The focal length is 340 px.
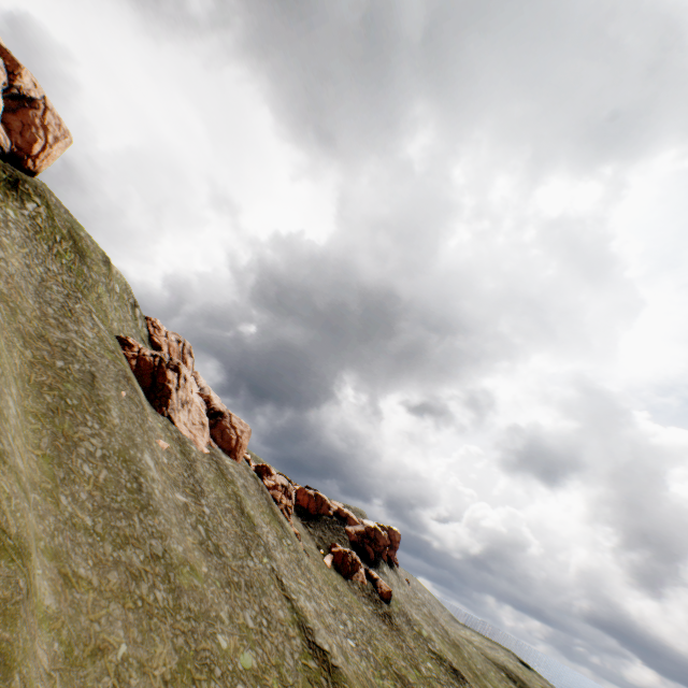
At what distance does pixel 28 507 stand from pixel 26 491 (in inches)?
36.5

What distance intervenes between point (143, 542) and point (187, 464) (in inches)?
609

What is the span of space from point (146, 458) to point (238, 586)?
13721 mm

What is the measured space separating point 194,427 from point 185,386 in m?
5.82

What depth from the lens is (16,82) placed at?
39.3 m

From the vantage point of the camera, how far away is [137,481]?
2645 centimetres

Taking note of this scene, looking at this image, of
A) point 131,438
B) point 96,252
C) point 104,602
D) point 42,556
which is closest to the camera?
point 42,556

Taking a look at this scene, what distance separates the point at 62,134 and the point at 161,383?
3574cm

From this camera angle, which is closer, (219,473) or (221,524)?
(221,524)

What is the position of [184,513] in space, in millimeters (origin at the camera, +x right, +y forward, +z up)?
(-14487, 31219, -15365)

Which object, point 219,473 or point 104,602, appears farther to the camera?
point 219,473

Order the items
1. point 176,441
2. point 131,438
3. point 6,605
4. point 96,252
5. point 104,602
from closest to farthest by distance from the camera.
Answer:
point 6,605 → point 104,602 → point 131,438 → point 176,441 → point 96,252

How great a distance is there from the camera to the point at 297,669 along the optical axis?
2789 centimetres

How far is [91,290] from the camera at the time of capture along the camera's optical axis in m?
43.9

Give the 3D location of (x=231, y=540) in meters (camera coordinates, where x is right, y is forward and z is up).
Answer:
(-11.21, 34.31, -19.57)

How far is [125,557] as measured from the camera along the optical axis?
21.0 meters

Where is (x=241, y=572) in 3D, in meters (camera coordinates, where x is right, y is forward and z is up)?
(-9.49, 31.80, -21.12)

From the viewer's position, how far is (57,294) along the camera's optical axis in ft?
118

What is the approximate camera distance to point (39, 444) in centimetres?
2042

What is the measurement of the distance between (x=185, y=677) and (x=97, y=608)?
22.5ft

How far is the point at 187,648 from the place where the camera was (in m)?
20.7

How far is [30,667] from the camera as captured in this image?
1148 centimetres

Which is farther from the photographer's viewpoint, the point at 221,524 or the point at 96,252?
the point at 96,252
